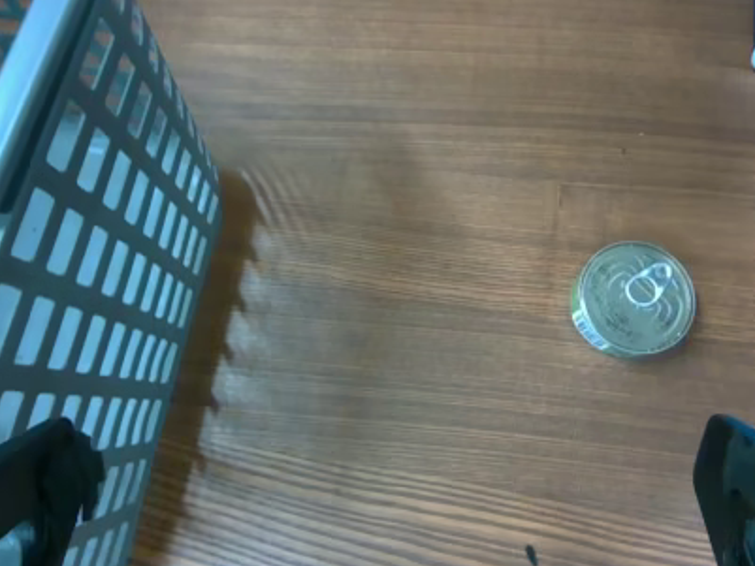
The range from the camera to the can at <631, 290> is 0.403 metres.
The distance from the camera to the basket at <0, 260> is 0.183 metres.
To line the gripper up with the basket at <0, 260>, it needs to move 0.117 metres to the left.
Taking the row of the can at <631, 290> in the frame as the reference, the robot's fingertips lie below it.
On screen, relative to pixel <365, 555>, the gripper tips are higher.
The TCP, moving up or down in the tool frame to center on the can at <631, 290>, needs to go 0.138 metres down.
